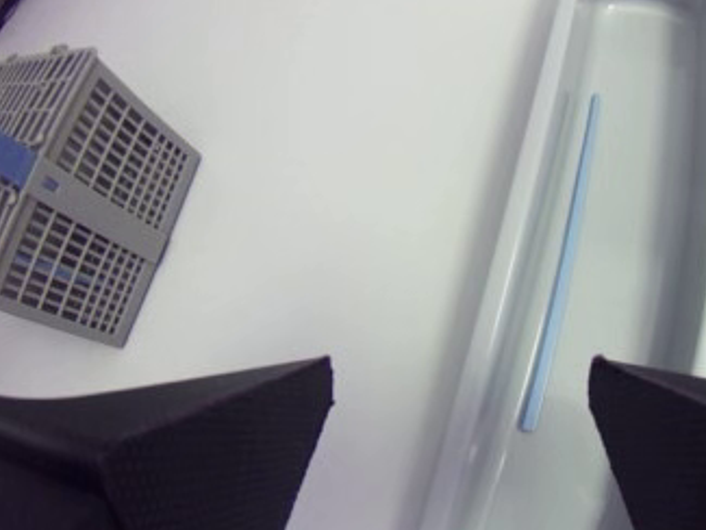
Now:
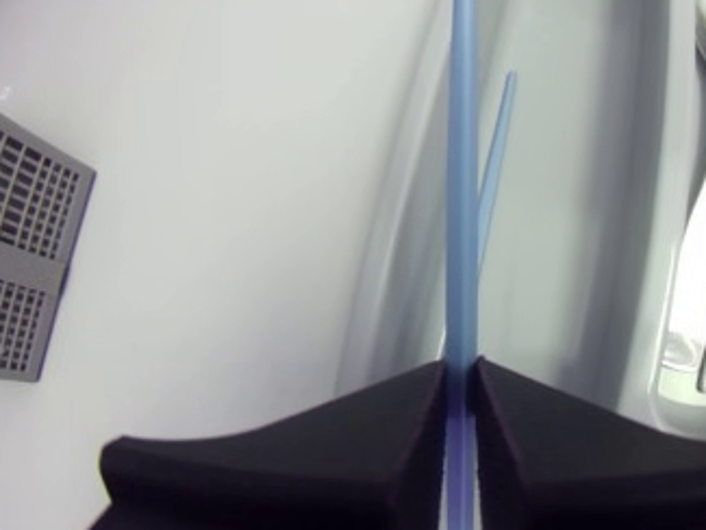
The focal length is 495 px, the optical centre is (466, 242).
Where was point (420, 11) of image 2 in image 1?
[515, 42]
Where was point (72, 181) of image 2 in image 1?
[181, 160]
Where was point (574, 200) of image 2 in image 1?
[648, 196]
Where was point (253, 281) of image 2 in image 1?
[369, 255]
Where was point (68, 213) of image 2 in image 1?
[174, 189]
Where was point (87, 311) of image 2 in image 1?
[187, 283]
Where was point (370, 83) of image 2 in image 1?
[475, 97]
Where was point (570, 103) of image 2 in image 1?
[642, 120]
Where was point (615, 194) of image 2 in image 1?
[680, 192]
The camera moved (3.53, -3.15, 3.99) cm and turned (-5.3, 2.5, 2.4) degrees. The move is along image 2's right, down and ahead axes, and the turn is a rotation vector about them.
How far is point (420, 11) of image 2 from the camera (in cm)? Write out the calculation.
Match in image 1: (515, 42)
Lens distortion: too large to triangulate
Depth ≈ 23.3 cm
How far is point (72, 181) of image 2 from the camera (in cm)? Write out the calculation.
Match in image 1: (181, 160)
Lens distortion: too large to triangulate
Depth ≈ 22.3 cm
